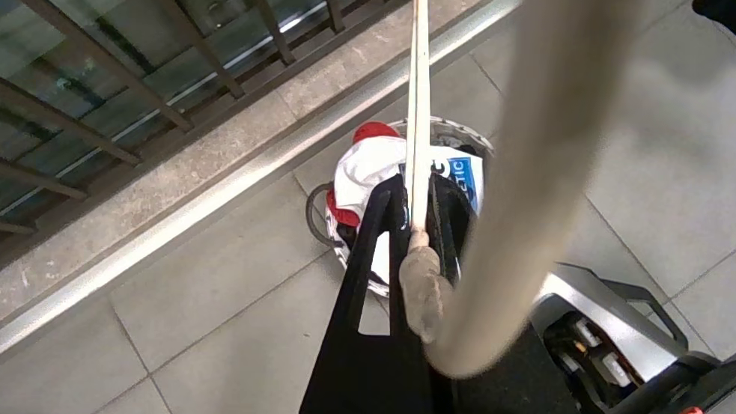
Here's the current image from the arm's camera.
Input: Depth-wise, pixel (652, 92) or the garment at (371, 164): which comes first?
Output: The garment at (371, 164).
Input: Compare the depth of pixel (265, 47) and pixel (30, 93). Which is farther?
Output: Pixel (265, 47).
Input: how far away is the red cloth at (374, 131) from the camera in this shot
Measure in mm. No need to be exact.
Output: 958mm.
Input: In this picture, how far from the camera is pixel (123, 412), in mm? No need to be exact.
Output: 1236mm.
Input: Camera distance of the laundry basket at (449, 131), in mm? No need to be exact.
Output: 1019mm.
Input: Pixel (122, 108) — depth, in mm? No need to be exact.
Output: 956mm.
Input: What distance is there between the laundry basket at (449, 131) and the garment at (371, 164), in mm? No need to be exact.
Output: 204mm.
